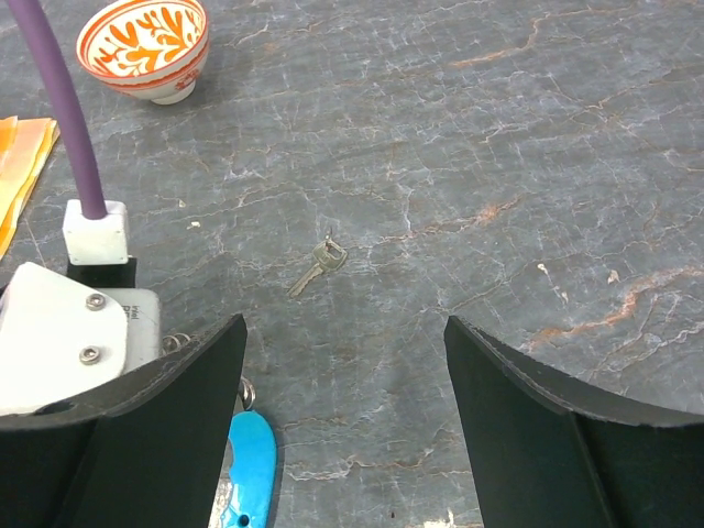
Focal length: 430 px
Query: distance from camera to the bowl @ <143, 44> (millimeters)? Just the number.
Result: 411
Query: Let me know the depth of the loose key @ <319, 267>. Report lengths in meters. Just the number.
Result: 0.317
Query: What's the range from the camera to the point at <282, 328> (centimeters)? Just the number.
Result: 30.0
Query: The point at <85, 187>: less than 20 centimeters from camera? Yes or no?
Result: yes
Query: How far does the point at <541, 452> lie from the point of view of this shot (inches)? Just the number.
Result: 3.0
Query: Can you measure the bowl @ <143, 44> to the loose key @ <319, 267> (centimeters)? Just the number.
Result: 29.4
